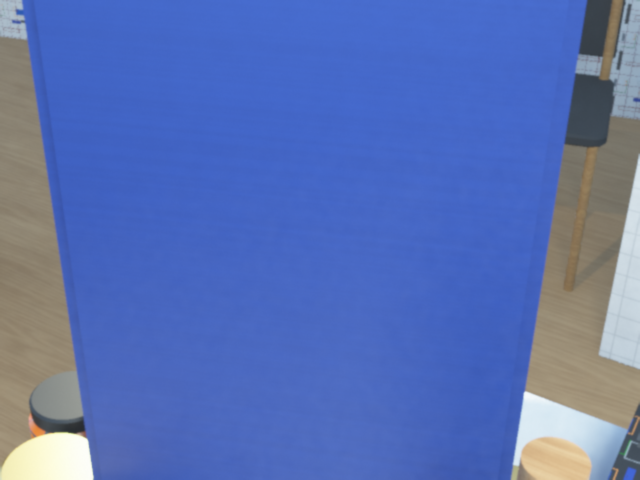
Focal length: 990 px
If I'm looking through this camera, how far away is the spot at [461, 328]? Use a full sentence.

The distance from the camera to the spot at [461, 328] comes out to 537 mm.

Depth to the spot at [18, 434], please. Use a full sentence.

The scene depth at the spot at [18, 434] is 2165 mm.

The spot at [615, 315] — depth? Use a full sentence.

The spot at [615, 315] appears at a camera distance of 2349 mm.

Which would the camera see as farther away: the spot at [169, 430] or the spot at [638, 409]? Use a full sentence.

In terms of distance to the camera, between the spot at [169, 430] and the spot at [638, 409] the larger belongs to the spot at [638, 409].

